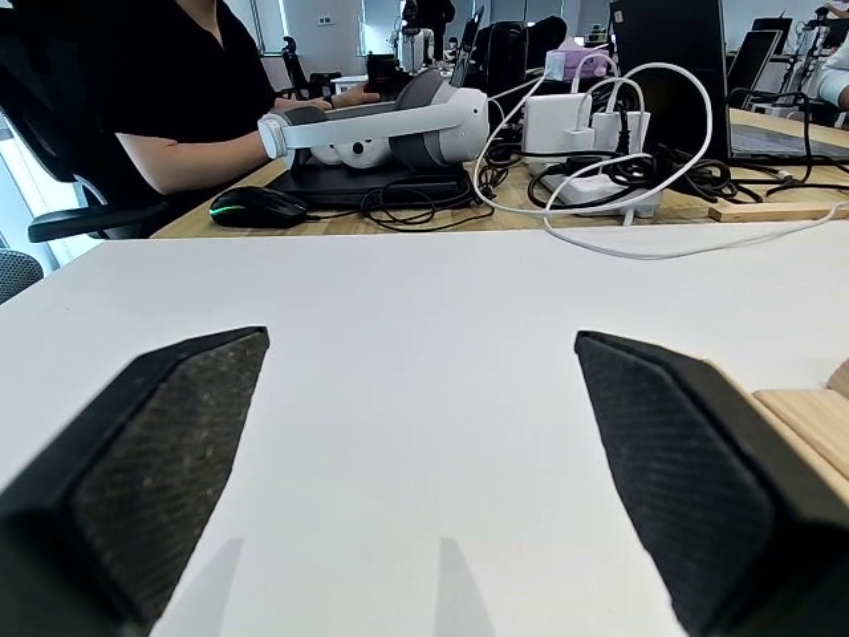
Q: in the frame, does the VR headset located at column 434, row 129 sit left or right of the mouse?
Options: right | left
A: right
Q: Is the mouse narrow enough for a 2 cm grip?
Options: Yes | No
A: No
